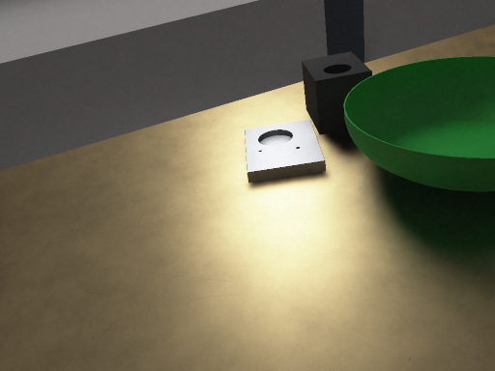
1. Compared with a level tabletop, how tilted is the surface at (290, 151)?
About 0 deg.
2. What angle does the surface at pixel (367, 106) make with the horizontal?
About 59 deg.
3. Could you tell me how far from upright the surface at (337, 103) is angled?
About 0 deg.
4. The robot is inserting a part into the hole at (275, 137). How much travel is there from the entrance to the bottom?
About 0.3 inches.
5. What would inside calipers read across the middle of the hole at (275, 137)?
About 1.8 inches.
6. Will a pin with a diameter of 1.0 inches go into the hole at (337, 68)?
Yes.
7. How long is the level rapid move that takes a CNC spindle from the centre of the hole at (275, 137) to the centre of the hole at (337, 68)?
About 4.1 inches.
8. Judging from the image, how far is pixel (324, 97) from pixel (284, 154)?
About 3.8 inches.
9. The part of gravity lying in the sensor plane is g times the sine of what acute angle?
About 58 deg.
